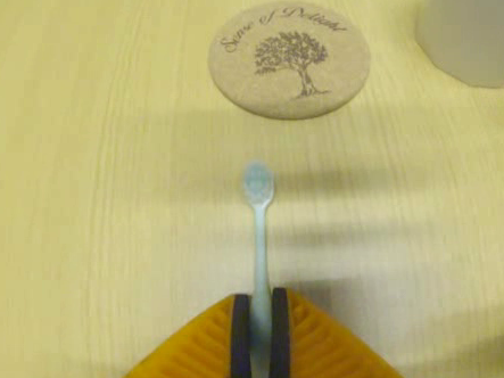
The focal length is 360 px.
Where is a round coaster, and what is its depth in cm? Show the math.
Pixel: (288, 50)
Edges: (208, 60), (369, 60)
Apparent size = 369 - 208 = 161 px
Physical size ≈ 9.3 cm
Depth = focal length * physical size / apparent size = 360 * 9.3 / 161 = 20.8 cm
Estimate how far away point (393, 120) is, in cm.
18.6
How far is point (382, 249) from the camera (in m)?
0.159
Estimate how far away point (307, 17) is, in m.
0.214
